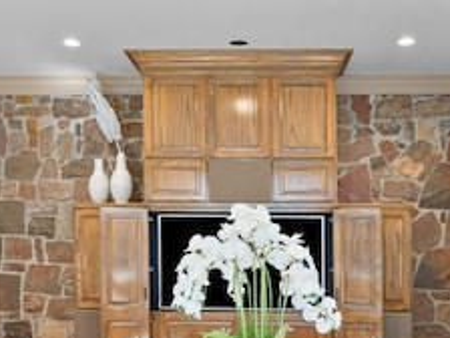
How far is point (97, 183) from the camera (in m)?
5.574
